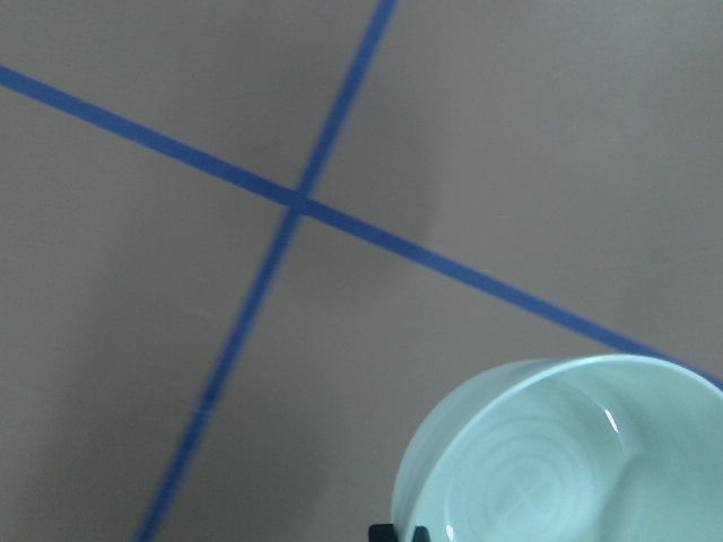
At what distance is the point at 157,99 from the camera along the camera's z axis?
299mm

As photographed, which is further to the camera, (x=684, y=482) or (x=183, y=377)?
(x=183, y=377)

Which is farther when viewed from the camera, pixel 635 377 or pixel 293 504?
pixel 293 504

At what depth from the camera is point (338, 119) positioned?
1.024ft

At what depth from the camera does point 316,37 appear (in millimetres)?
306

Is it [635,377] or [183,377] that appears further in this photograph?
[183,377]

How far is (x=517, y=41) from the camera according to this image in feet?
1.049

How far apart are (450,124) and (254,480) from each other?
0.251 meters

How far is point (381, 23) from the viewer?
309 mm

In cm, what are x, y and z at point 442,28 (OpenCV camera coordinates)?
(4.8, -14.6, 31.4)

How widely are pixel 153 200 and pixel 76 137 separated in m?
0.054

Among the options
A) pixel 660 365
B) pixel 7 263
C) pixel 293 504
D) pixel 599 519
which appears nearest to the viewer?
pixel 660 365

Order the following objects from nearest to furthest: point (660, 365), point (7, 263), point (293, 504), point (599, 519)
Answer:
point (660, 365) < point (599, 519) < point (7, 263) < point (293, 504)

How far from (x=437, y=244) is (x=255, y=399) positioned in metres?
0.148

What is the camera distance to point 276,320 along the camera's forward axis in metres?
0.320

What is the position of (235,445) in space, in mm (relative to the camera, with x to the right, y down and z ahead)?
(-78, 106, 324)

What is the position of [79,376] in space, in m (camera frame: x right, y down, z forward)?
(-0.166, 0.061, 0.309)

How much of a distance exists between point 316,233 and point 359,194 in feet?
0.115

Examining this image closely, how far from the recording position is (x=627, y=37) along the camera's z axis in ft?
1.076

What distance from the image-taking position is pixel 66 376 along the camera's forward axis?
30.8cm

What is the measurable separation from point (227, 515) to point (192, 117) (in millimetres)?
243

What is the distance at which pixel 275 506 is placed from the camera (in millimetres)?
331

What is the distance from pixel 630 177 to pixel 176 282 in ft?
0.958
